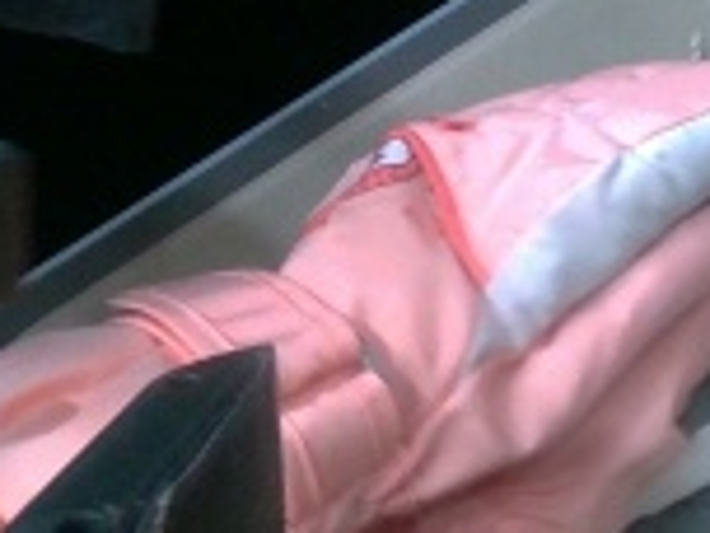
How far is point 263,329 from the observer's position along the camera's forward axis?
165 millimetres

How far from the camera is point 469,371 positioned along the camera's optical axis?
6.55 inches

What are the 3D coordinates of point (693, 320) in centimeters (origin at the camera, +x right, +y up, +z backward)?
(6.8, -1.1, -19.6)

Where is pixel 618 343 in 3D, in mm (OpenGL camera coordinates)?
(49, -14, -181)

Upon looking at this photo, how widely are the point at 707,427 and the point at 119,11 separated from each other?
5.96 inches

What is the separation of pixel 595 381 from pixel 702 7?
0.590 ft

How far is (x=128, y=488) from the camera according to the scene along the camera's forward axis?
7.4cm

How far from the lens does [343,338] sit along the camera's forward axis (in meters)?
0.161

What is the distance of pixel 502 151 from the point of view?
0.648 ft

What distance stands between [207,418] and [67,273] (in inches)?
8.37

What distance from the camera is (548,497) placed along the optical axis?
189mm

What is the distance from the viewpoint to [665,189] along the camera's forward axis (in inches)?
7.28

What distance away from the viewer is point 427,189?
0.193 metres

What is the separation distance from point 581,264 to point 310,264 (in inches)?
1.89

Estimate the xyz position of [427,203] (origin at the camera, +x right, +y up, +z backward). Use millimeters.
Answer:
(14, 11, -189)

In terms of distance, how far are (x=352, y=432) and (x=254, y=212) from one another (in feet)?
0.502

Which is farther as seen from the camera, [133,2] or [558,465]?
[133,2]

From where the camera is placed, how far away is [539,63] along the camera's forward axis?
0.315m

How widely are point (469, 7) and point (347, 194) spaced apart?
4.98 inches
